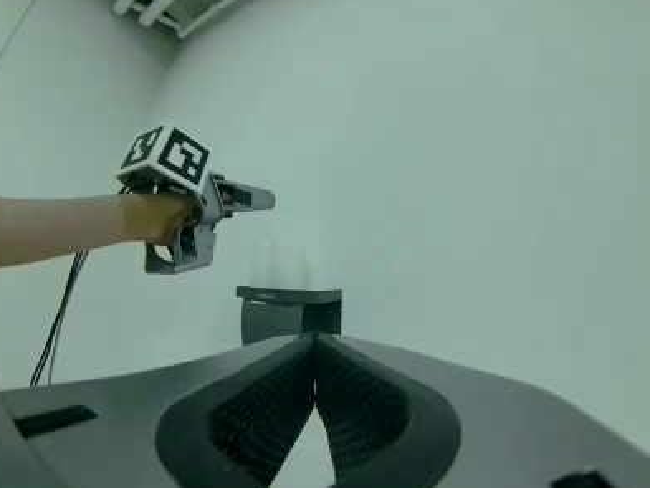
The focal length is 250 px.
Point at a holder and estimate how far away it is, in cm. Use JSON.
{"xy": [285, 310], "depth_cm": 37.4}
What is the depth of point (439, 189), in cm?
40.5
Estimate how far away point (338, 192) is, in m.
0.492
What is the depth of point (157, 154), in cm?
21.8
